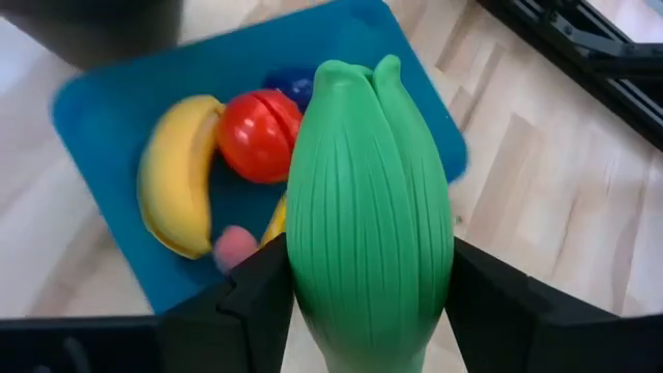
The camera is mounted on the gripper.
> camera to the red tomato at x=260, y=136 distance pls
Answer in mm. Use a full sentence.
From the viewpoint of this photo, the red tomato at x=260, y=136 is 183 mm away.
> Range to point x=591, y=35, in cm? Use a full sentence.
The distance between the lens and point x=591, y=35 is 32.1 cm.
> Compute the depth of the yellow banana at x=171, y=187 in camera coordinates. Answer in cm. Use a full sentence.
The distance between the lens and the yellow banana at x=171, y=187 is 17.8 cm.
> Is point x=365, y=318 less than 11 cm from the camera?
yes
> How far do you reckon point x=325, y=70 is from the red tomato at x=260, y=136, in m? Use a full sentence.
From point x=325, y=70 to the red tomato at x=260, y=136 it is 0.104 m.
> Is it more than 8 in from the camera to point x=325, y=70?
no
